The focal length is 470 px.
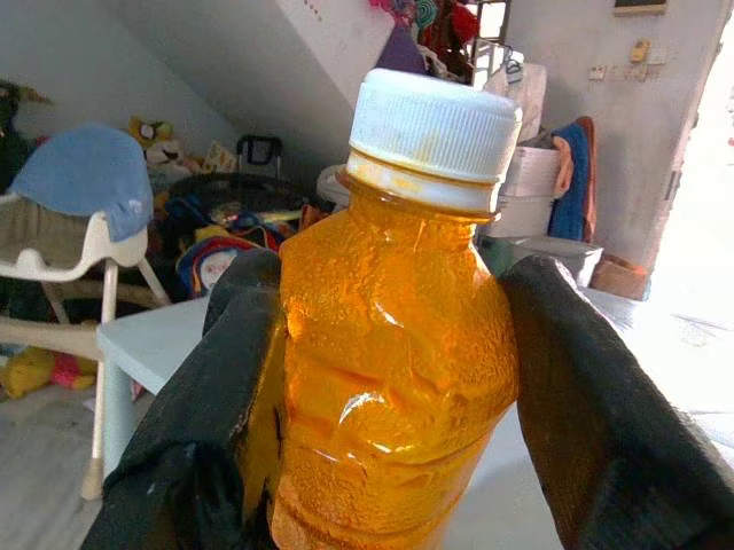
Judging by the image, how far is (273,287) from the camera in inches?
3.22

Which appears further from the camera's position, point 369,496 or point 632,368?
point 369,496

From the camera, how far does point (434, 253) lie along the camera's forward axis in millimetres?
80

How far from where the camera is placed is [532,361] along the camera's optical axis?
80 millimetres

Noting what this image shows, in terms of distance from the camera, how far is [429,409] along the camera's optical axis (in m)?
0.08

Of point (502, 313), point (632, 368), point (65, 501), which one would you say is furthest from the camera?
point (65, 501)

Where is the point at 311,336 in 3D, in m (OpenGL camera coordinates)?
(-0.009, -0.011, -0.077)

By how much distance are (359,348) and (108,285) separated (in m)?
1.25

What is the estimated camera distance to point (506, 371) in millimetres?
81

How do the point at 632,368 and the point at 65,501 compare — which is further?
the point at 65,501

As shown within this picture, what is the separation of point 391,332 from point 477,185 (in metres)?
0.03

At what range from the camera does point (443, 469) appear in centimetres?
8.4

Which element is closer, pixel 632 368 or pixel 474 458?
pixel 632 368

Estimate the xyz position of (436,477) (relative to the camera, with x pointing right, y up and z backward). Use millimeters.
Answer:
(13, -38, -85)

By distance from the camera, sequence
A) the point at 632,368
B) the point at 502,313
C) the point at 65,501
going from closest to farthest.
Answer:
the point at 632,368, the point at 502,313, the point at 65,501

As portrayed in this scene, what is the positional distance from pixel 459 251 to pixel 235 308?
0.132 feet

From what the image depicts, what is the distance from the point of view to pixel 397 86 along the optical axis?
0.07 metres

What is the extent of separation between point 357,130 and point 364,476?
0.200ft

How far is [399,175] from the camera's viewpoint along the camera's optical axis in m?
0.07

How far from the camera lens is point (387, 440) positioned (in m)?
0.08

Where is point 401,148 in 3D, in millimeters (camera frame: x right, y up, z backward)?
(6, 19, -72)

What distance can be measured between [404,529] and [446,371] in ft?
0.12
